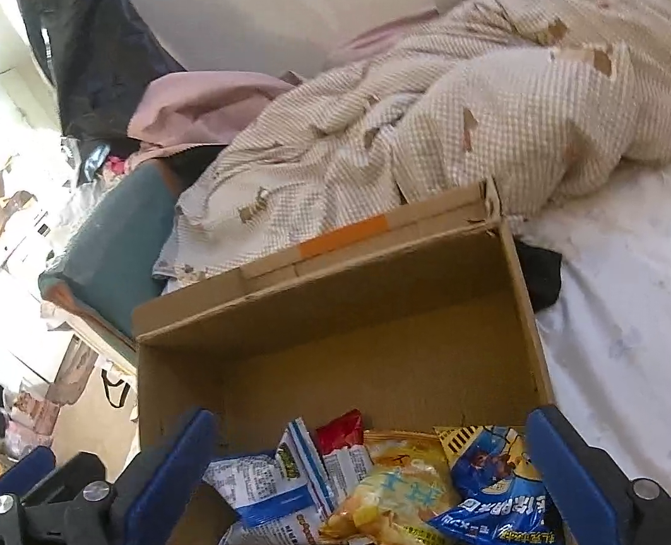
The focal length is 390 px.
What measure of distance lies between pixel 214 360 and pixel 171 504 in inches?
10.96

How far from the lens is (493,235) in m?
0.186

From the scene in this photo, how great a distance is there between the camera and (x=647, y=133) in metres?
0.295

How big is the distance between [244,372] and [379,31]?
4.309 feet

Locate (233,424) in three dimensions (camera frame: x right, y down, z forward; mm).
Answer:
(-96, 139, 332)

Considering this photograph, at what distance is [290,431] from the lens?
280mm

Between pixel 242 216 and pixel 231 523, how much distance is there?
49.8 cm

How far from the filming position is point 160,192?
0.819 metres

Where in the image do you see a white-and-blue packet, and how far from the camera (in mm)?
[266, 489], 245 mm

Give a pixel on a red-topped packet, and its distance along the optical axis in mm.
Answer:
[339,436], 270 mm

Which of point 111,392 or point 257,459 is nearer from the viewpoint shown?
point 257,459

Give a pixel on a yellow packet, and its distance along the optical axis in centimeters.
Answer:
(396, 502), 19.4 centimeters

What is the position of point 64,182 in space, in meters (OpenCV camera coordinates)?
(-2.230, -0.768, 2.567)

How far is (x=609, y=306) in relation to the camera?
25.8 cm

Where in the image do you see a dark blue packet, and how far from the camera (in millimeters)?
[502,496], 160 millimeters

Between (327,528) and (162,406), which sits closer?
(327,528)

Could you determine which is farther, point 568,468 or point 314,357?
point 314,357

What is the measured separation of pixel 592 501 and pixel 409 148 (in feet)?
1.357

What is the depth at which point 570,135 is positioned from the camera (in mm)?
301

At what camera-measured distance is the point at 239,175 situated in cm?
69.3

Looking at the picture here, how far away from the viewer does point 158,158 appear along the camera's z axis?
2.827ft
